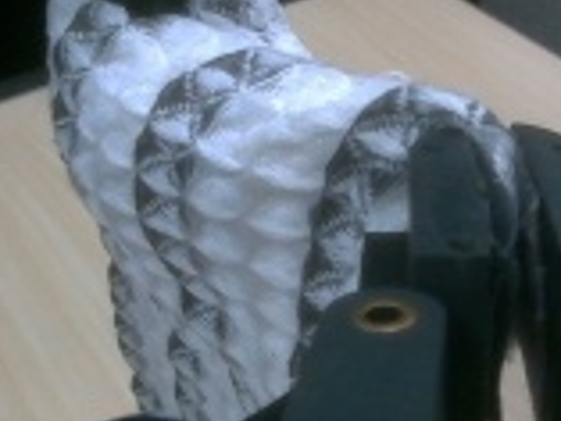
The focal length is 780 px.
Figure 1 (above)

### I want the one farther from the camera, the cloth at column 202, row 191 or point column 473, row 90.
point column 473, row 90

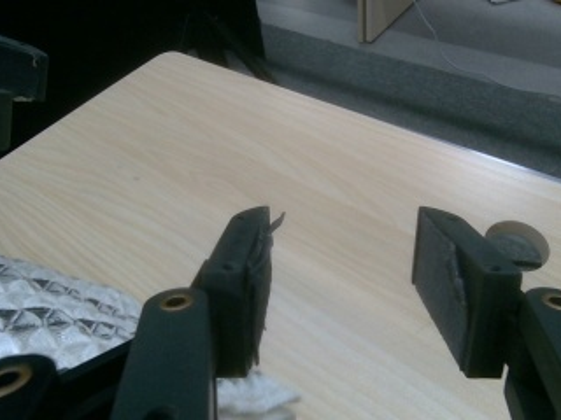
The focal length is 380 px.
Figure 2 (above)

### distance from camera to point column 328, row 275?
12.3 inches

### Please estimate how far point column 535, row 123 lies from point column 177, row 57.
46.4 inches

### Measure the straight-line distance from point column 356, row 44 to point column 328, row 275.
61.6 inches

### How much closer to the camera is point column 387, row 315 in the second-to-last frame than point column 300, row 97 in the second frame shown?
15.6 inches

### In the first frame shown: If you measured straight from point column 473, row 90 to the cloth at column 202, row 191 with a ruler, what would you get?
19.6 inches

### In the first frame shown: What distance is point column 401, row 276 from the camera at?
3.3 inches

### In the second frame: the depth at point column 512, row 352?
2.7 inches

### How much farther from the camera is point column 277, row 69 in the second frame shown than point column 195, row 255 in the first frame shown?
60.5 inches

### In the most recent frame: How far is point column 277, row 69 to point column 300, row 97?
50.2 inches

